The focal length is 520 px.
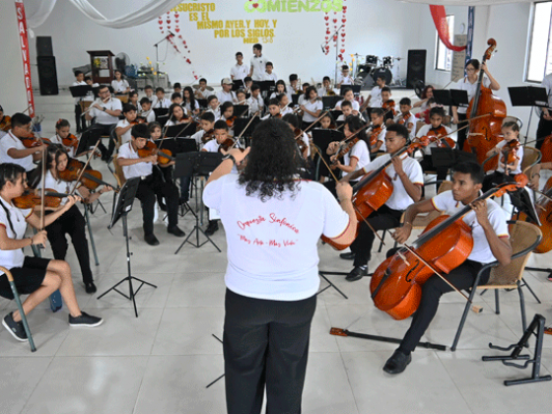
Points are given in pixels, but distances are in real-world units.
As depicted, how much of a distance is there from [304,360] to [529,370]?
1457 mm

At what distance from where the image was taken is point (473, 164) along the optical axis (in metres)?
2.72

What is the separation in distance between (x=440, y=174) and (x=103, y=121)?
4.60m

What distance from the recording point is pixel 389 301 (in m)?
2.66

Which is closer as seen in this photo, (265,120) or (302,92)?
(265,120)

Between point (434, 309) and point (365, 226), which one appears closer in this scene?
point (434, 309)

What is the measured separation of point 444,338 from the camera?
2967 mm

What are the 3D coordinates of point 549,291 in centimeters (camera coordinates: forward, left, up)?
(353, -183, -56)

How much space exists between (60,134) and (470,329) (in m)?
4.11

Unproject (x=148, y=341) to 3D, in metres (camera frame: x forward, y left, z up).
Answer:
(2.94, 0.73, -0.77)

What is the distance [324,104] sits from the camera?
6.94m

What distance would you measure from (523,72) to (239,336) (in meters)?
8.45

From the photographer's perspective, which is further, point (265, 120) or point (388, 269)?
point (388, 269)

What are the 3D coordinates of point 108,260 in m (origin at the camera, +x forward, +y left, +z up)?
(4.04, 1.32, -0.42)

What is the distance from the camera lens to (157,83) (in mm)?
12788

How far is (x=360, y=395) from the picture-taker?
2494mm

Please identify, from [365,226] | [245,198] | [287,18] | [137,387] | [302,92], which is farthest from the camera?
[287,18]

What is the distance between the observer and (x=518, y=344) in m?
2.69

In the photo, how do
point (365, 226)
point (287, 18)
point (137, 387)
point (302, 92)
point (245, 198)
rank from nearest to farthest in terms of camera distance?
point (245, 198) < point (137, 387) < point (365, 226) < point (302, 92) < point (287, 18)

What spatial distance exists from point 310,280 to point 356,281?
2002mm

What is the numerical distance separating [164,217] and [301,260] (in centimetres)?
346

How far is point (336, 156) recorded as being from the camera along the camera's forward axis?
4.60m

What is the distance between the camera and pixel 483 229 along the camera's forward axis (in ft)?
8.41
